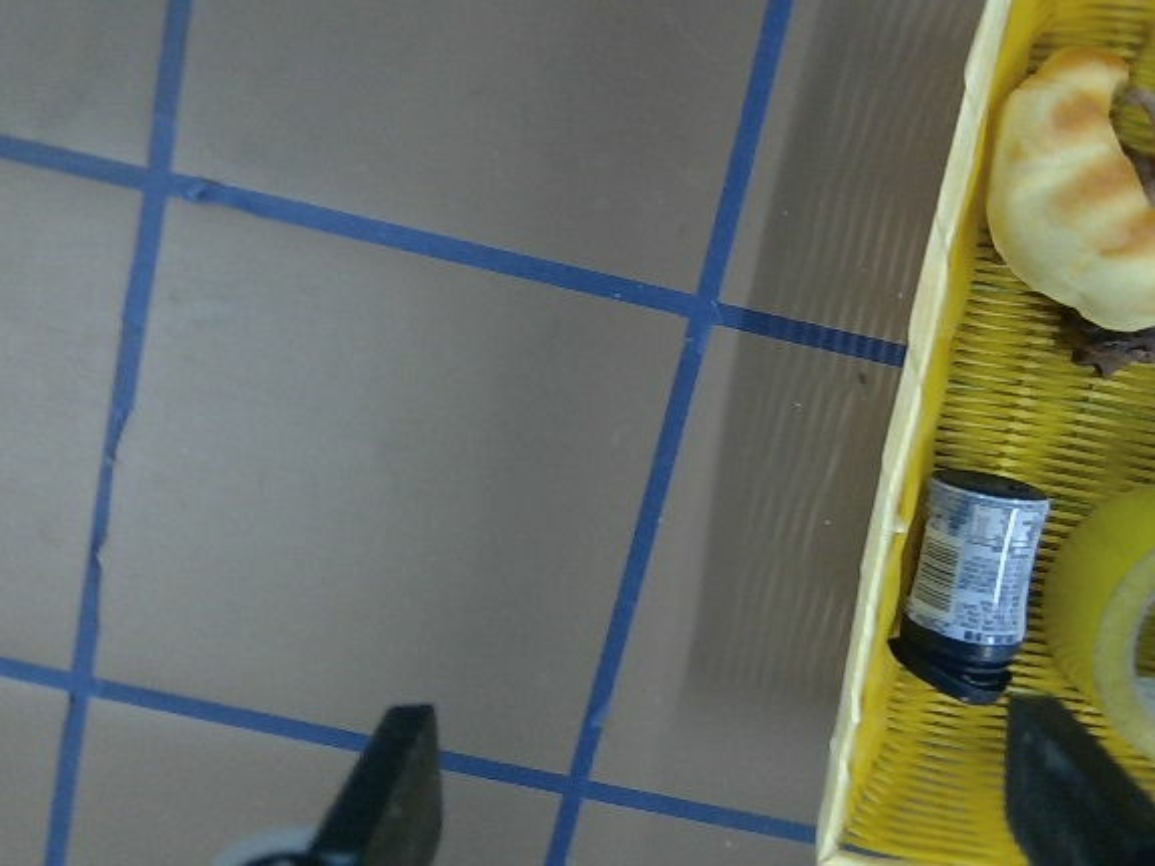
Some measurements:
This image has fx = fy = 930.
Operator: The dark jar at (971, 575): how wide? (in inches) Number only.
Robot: 1.8
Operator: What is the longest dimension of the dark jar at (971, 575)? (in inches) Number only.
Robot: 3.6
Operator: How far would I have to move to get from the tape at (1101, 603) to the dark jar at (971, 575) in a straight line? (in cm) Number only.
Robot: 5.7
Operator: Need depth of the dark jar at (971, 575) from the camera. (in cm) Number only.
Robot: 37.1
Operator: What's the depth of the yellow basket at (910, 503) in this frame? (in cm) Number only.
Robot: 37.1
